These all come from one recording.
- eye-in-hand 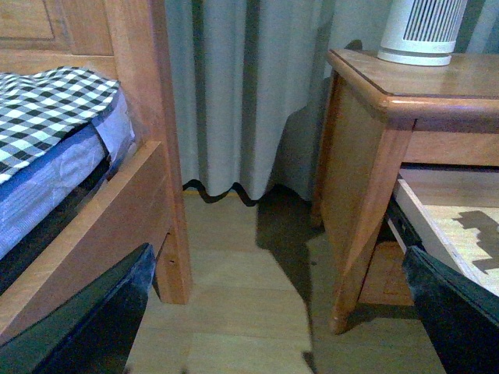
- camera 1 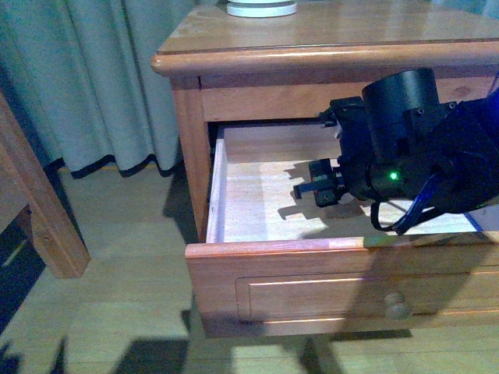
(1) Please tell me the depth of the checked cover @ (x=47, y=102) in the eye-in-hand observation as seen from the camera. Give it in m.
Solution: 0.320 m
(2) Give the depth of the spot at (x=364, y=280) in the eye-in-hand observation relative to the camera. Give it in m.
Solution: 0.542 m
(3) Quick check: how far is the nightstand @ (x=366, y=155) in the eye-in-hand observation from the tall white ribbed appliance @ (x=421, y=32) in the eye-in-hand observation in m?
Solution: 0.278 m
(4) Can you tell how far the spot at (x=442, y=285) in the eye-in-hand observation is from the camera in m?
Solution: 0.083 m
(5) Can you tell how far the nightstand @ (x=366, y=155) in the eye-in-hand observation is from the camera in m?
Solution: 0.449 m
